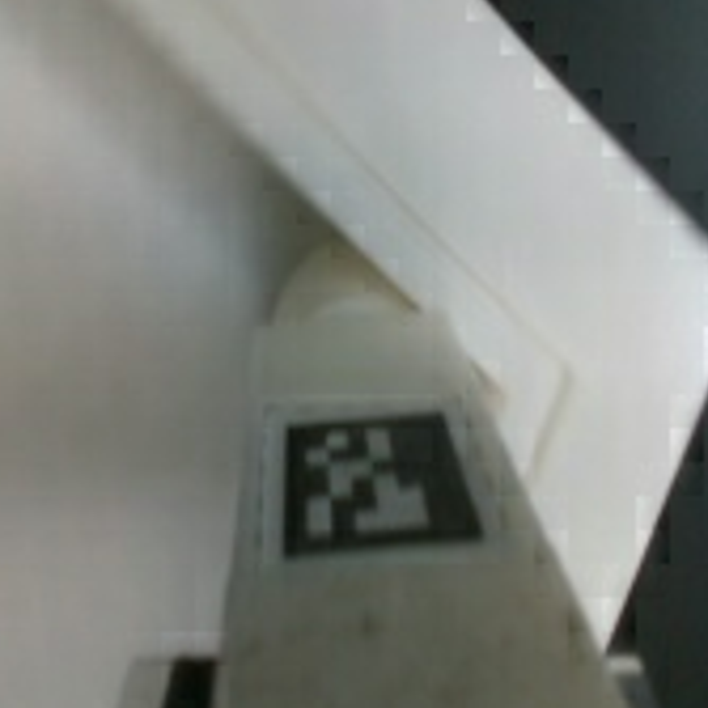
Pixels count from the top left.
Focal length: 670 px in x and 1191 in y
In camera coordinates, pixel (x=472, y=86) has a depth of 10 cm.
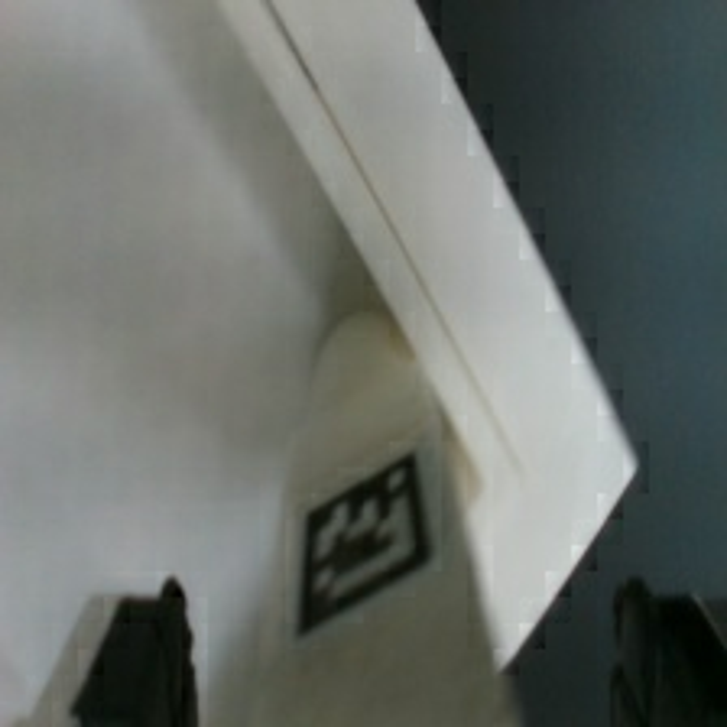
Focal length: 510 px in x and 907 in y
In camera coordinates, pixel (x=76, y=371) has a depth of 14 cm.
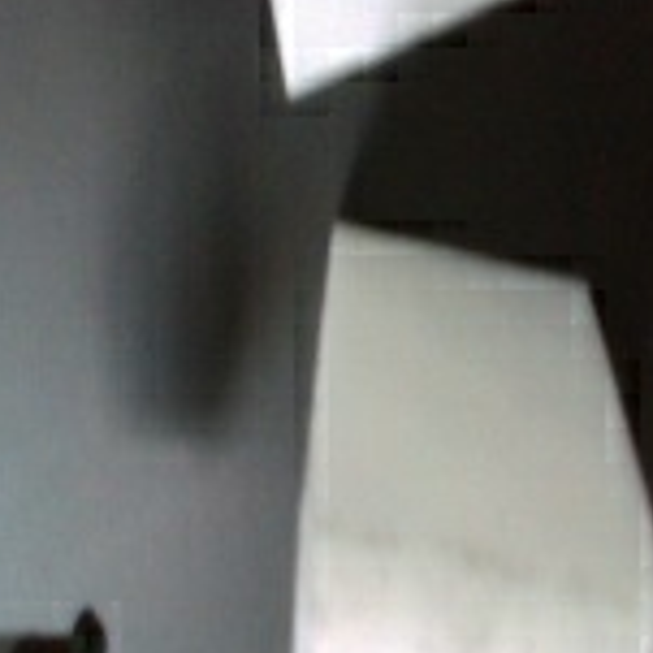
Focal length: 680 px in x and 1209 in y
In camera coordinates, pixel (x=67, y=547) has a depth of 10 cm.
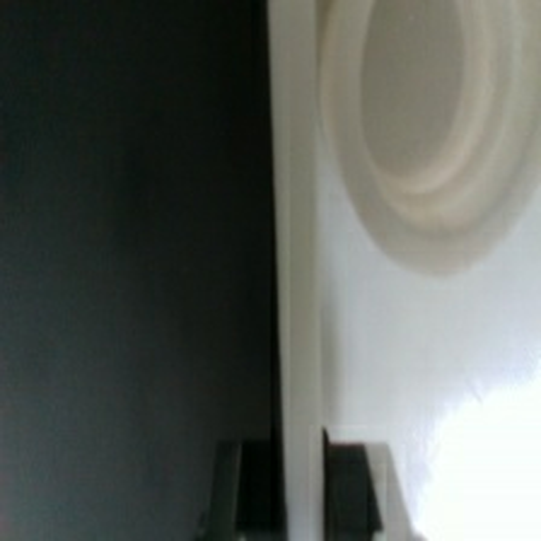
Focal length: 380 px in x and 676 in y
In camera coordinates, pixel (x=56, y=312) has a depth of 11 cm.
